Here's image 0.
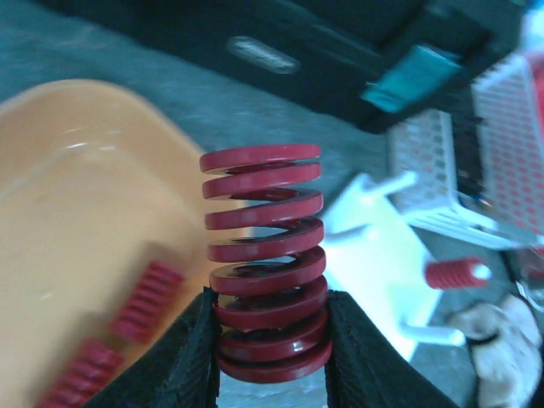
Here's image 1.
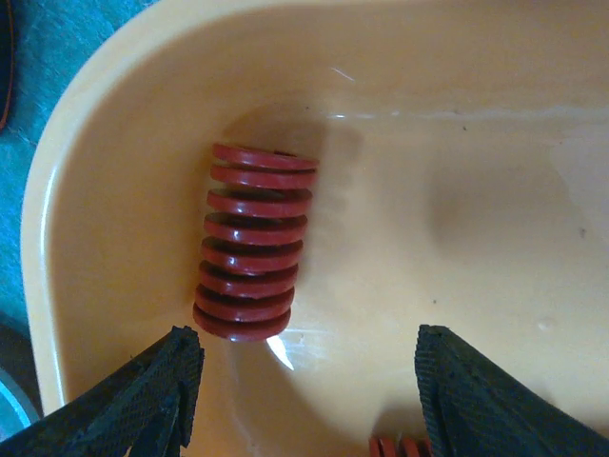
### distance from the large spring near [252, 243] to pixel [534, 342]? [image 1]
Approximately 100 millimeters

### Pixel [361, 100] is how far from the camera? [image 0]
Approximately 358 millimeters

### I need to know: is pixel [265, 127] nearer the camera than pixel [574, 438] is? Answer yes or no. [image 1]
No

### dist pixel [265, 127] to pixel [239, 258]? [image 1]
Approximately 42 millimeters

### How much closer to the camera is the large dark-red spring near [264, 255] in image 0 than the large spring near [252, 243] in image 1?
20 millimeters

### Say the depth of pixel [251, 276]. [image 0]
Approximately 82 millimeters

